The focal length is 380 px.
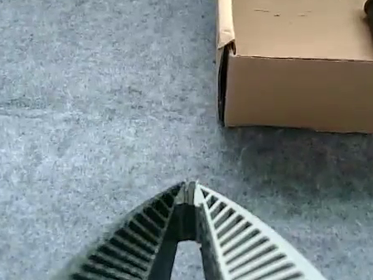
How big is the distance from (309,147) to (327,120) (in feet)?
0.051

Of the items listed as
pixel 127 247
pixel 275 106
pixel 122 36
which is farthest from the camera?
pixel 122 36

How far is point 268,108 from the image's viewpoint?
16.2 centimetres

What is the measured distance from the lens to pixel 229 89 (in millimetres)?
149

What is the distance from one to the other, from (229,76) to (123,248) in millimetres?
79

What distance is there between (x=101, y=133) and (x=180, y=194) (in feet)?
0.247

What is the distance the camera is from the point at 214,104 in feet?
0.608

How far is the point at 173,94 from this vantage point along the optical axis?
0.188 metres

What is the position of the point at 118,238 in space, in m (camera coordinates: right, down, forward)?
(-0.016, 0.024, 0.093)

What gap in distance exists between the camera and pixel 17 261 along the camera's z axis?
157 mm

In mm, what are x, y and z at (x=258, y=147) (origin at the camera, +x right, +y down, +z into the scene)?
(34, 4, 177)

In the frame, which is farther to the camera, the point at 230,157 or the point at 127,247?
the point at 230,157

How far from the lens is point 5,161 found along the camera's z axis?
17.6 cm

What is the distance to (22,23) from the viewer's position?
0.687ft

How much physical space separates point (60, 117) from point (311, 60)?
0.119m

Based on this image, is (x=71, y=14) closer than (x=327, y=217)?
No

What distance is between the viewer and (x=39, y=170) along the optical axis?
0.568ft

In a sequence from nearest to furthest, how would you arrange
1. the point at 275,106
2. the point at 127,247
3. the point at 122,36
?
1. the point at 127,247
2. the point at 275,106
3. the point at 122,36

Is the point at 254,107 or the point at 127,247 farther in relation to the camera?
the point at 254,107

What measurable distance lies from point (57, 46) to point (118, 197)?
9.1 centimetres

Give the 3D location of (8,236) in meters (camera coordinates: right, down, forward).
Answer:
(-0.074, 0.040, 0.162)

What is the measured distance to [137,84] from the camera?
0.191 meters
